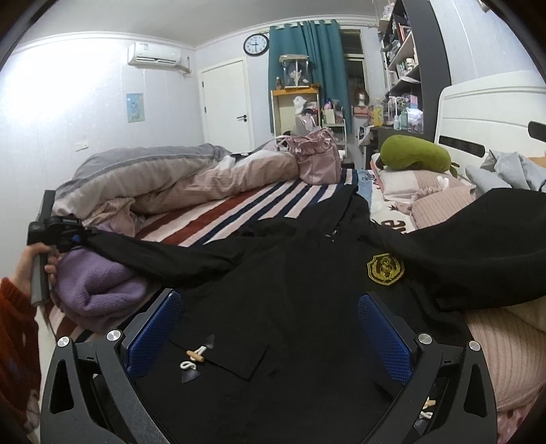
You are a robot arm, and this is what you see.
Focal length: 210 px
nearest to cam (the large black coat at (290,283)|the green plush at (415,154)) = the large black coat
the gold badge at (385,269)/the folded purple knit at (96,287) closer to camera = the folded purple knit
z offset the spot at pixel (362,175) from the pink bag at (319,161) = 6.0 inches
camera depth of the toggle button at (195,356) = 9.5 inches
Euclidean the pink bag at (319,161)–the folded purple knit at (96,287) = 37.1 inches
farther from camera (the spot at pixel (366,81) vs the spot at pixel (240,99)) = the spot at pixel (240,99)
